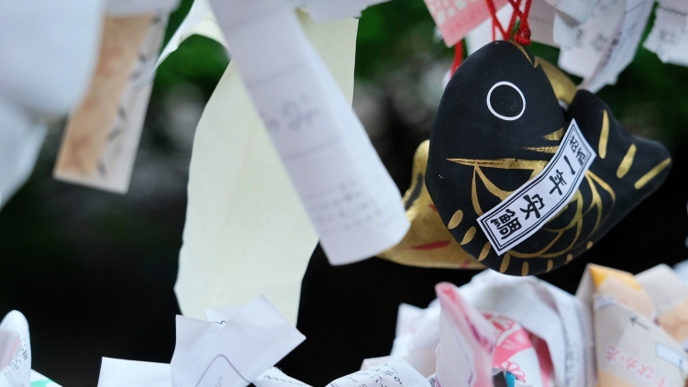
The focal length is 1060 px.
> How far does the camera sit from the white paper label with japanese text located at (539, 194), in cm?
About 35.8 cm from the camera.
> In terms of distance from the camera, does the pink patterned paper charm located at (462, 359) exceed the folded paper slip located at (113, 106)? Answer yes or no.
Yes.
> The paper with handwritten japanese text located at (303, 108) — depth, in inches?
The paper with handwritten japanese text located at (303, 108) sits about 11.4 in away.
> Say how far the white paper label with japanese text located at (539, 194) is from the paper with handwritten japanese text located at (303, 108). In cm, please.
Looks like 10.1 cm.
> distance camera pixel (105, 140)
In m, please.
Maybe 0.288 m.
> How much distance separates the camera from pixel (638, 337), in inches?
Looks like 16.1 in.
